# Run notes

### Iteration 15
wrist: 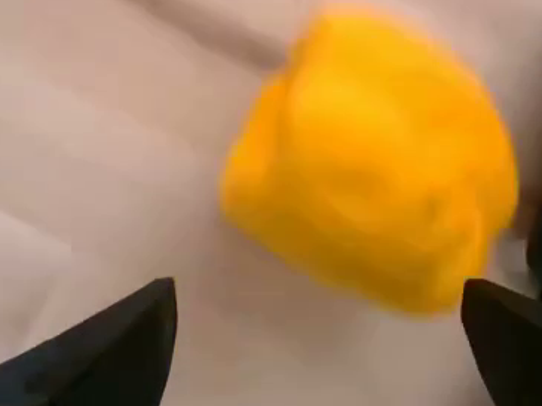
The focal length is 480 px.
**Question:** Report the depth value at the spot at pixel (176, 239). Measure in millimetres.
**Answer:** It's 166 millimeters away.

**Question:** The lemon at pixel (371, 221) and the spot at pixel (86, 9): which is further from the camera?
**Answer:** The spot at pixel (86, 9) lies farther out.


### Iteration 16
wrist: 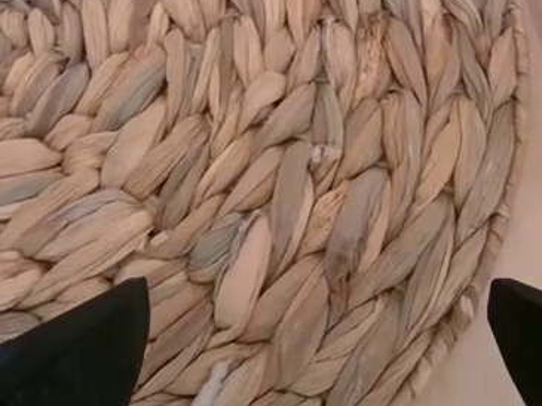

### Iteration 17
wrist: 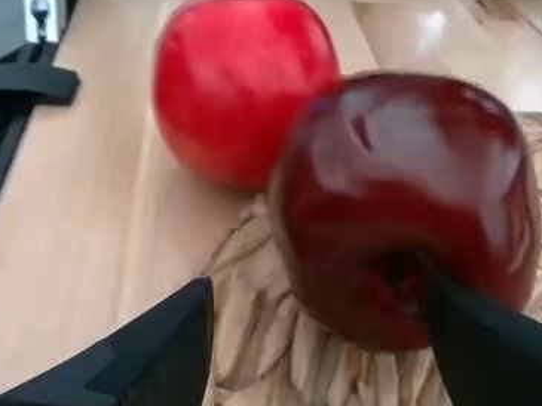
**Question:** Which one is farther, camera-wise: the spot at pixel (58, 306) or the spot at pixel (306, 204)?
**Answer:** Looks like the spot at pixel (58, 306).

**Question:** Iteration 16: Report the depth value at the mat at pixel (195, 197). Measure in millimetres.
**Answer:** Roughly 147 millimeters.

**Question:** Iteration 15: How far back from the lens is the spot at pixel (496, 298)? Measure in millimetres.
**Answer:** The depth is 93 millimeters.


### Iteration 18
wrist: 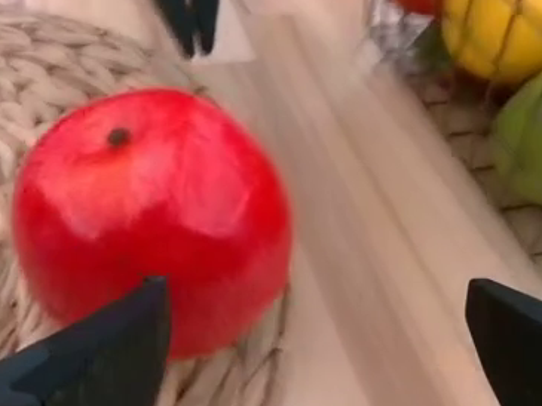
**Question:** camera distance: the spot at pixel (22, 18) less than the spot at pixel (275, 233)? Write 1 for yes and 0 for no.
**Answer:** 0

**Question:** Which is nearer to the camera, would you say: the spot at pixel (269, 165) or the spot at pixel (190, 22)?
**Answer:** Pretty sure it's the spot at pixel (269, 165).

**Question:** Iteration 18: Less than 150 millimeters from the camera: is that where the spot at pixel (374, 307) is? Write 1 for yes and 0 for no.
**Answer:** 0


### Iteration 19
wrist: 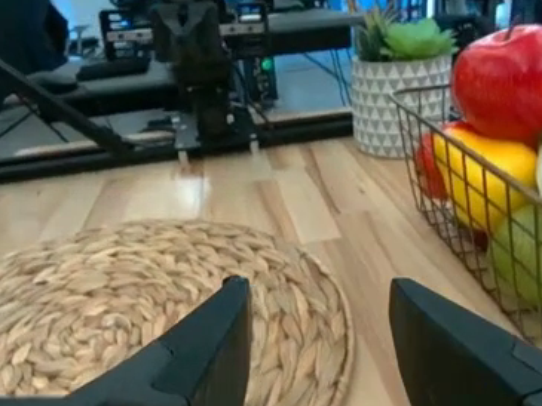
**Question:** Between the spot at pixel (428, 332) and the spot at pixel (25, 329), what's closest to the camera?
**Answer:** The spot at pixel (428, 332) is closer to the camera.

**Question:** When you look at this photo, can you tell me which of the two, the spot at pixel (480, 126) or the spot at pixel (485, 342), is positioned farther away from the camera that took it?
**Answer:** the spot at pixel (480, 126)

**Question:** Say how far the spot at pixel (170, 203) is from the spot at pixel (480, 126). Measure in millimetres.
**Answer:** The distance is about 361 millimeters.

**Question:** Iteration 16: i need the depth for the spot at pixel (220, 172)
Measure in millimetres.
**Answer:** Close to 149 millimeters.

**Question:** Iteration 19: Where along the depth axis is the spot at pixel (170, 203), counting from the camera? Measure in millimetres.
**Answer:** It's 579 millimeters away.

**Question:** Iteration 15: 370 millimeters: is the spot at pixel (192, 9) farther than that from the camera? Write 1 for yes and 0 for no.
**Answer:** 0

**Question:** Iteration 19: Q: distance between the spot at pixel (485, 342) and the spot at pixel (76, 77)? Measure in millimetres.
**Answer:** ~1110 millimeters

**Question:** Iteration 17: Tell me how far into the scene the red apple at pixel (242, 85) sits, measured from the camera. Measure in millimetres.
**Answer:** It's about 174 millimeters away.

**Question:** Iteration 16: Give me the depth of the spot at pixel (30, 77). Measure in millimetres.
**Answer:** 159 millimeters, roughly.

